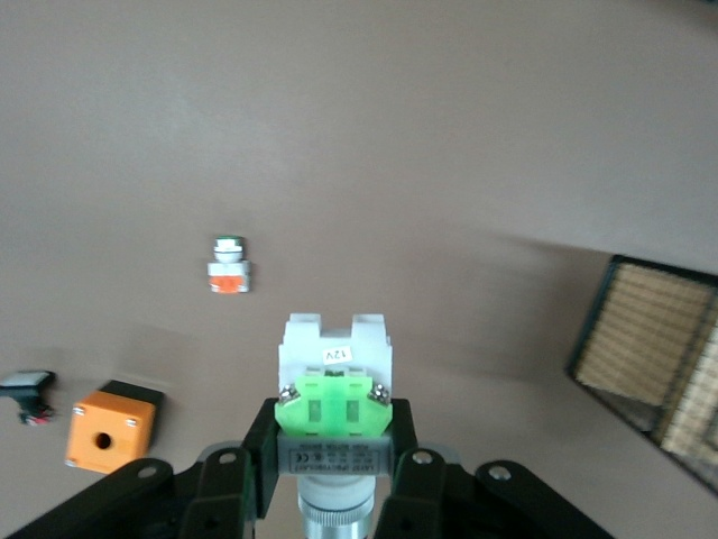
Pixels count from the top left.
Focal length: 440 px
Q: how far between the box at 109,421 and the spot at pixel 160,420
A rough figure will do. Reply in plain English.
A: The vector from the box at 109,421 to the spot at pixel 160,420 has a length of 3 inches.
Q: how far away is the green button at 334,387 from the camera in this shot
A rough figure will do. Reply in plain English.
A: The scene depth at the green button at 334,387 is 5 inches.
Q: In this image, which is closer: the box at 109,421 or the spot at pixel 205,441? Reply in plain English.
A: Comparing the box at 109,421 with the spot at pixel 205,441, the nearer to the camera is the box at 109,421.
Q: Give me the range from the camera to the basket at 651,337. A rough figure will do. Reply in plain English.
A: Looking through the camera, the basket at 651,337 is about 17 inches away.
